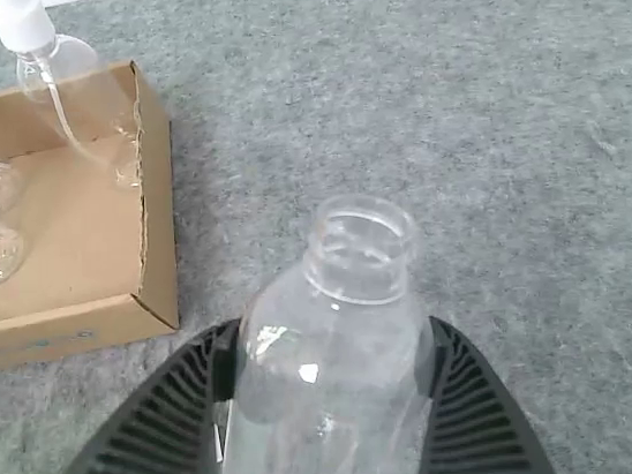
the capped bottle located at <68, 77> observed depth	267 millimeters
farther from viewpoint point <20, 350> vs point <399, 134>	point <399, 134>
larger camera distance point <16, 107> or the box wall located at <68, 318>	point <16, 107>
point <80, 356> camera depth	295 millimeters
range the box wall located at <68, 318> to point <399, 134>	219 millimeters
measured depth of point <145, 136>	307 millimeters
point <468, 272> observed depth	281 millimeters
